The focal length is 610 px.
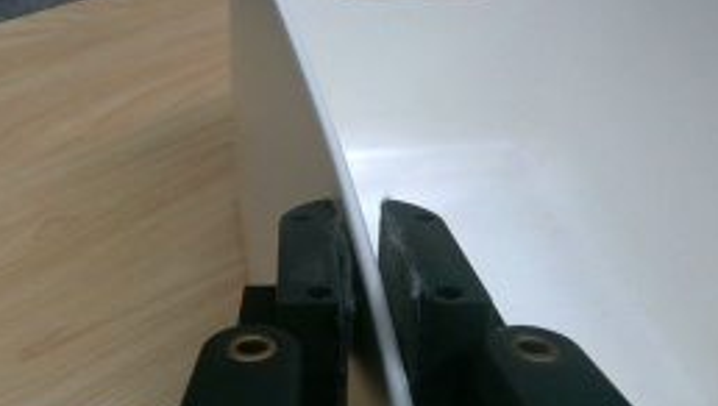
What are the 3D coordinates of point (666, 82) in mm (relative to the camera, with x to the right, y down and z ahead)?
(131, -52, 275)

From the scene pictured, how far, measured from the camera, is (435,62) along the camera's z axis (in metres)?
0.301

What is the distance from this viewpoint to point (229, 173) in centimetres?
30.7

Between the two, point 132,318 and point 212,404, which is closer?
point 212,404

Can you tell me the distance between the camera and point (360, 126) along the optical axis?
1.017 ft

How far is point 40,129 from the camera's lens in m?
0.315

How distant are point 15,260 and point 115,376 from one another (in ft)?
0.259

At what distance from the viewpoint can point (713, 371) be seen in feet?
0.812

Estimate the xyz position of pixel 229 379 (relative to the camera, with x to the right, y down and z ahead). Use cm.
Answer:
(-1.4, 1.9, 6.4)

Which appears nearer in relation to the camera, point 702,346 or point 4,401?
point 4,401

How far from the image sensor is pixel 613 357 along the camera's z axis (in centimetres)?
25.2

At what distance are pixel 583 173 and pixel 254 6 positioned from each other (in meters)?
0.195

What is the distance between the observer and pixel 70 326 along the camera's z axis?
23.3 centimetres

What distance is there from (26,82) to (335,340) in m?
0.340

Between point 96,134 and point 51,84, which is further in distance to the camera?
point 51,84

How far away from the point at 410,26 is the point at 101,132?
0.171 metres

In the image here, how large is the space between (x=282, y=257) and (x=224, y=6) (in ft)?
1.251

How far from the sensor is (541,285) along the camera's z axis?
27.4cm

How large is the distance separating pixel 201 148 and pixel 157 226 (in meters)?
0.059

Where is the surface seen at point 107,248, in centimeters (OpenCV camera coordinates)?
(-11.4, 2.1, 26.3)

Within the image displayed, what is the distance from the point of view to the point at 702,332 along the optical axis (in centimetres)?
25.5

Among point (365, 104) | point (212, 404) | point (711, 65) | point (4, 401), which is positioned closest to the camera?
point (212, 404)

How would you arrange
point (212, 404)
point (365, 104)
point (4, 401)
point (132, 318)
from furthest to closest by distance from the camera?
1. point (365, 104)
2. point (132, 318)
3. point (4, 401)
4. point (212, 404)
